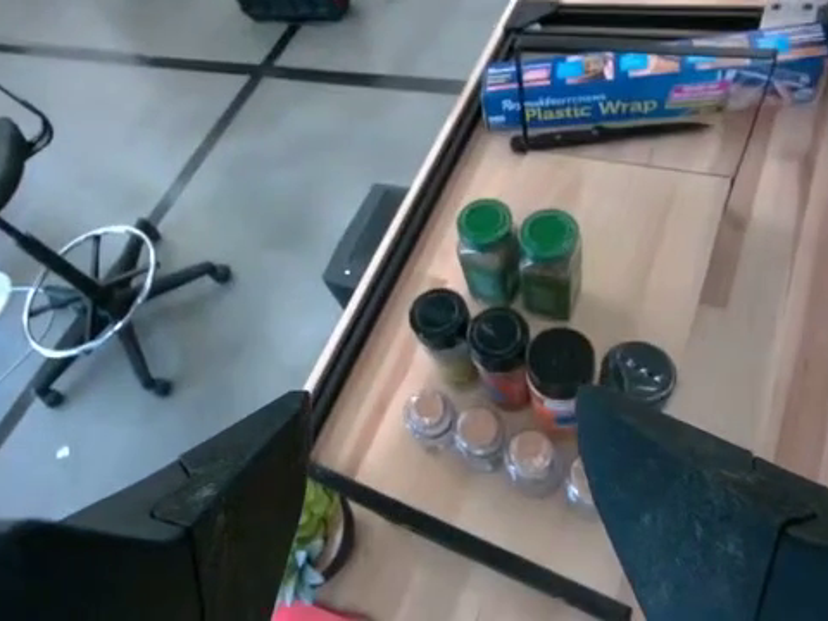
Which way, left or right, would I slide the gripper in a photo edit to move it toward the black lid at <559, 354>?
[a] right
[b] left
a
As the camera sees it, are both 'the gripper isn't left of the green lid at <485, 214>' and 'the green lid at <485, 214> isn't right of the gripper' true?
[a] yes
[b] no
b
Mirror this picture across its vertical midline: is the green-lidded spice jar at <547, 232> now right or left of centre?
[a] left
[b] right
a
